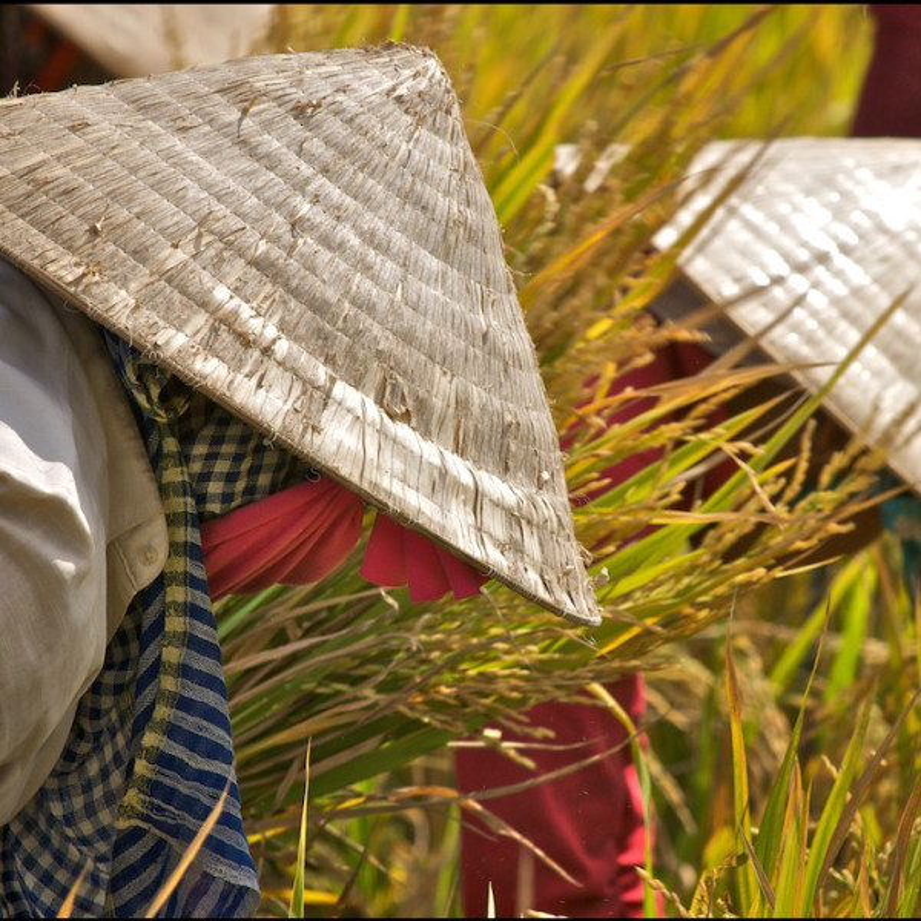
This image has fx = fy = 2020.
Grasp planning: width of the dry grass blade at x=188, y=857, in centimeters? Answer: Approximately 0.7 centimeters
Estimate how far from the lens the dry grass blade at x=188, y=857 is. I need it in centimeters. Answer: Approximately 122.4 centimeters
